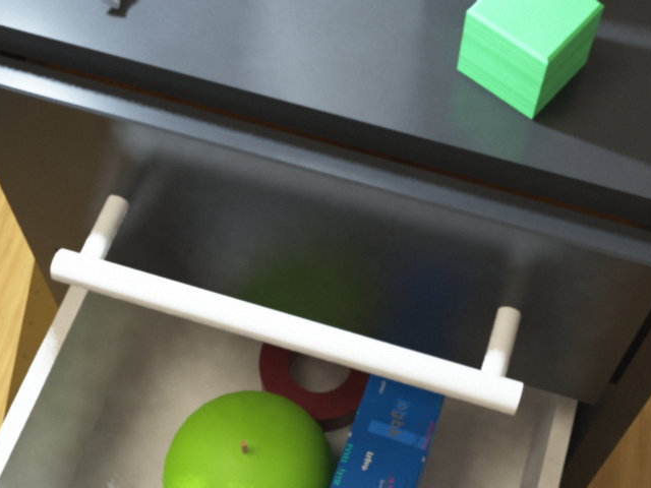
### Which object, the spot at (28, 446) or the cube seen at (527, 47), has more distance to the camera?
The spot at (28, 446).

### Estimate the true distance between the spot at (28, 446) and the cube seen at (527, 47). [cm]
Around 28.2 cm.

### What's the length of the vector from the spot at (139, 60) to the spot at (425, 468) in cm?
Around 28.1 cm.

